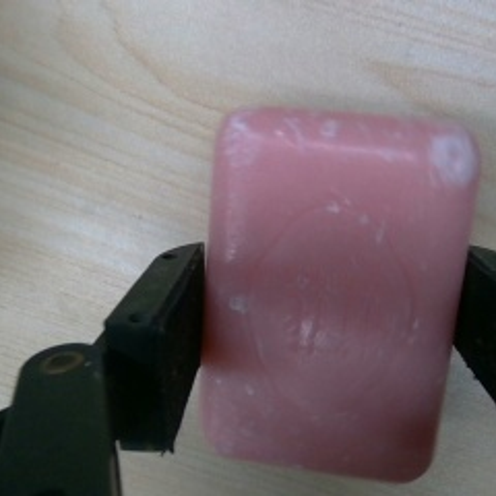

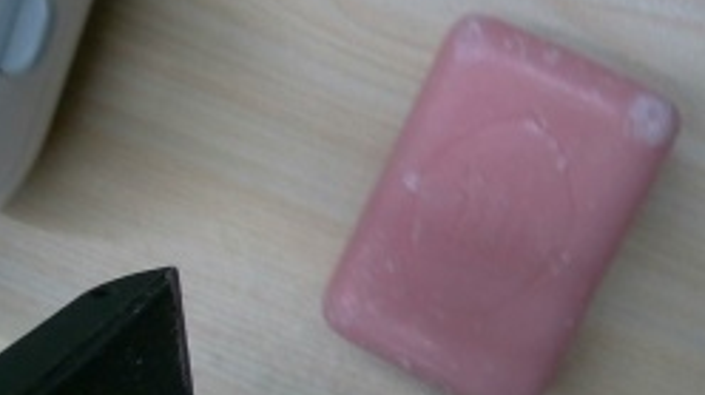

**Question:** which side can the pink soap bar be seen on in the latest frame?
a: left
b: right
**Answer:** b

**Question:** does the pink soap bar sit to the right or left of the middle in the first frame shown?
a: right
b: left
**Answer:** a

